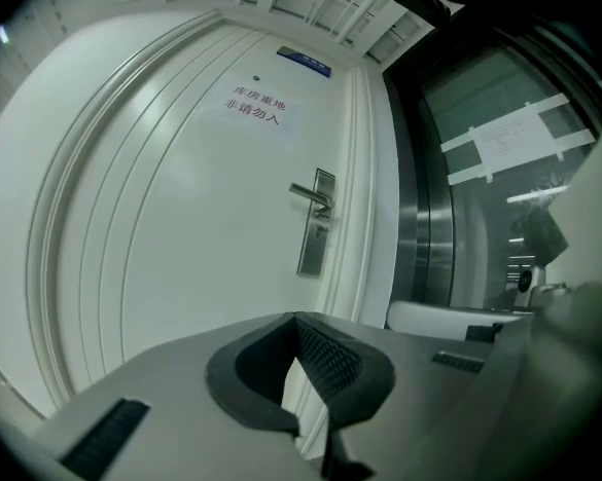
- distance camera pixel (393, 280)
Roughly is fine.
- Estimated at 22 in.
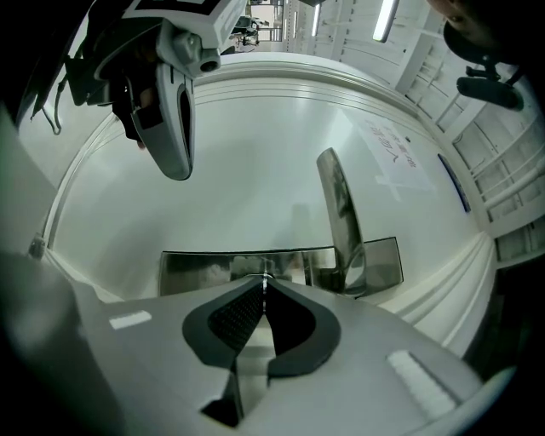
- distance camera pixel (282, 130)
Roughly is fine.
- Estimated at 9 in.
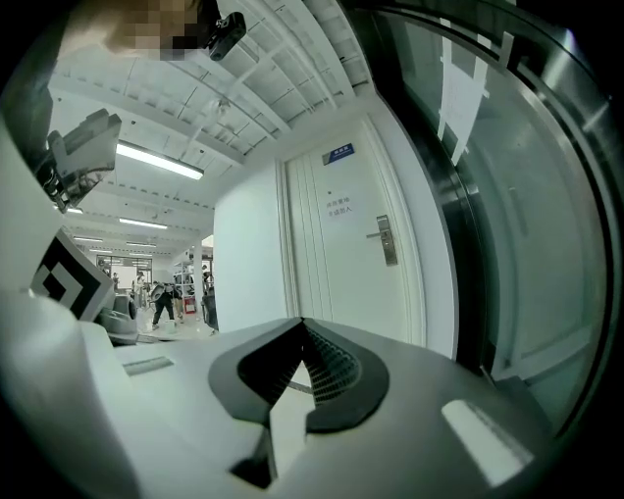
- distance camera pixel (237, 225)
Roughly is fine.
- Estimated at 69 in.
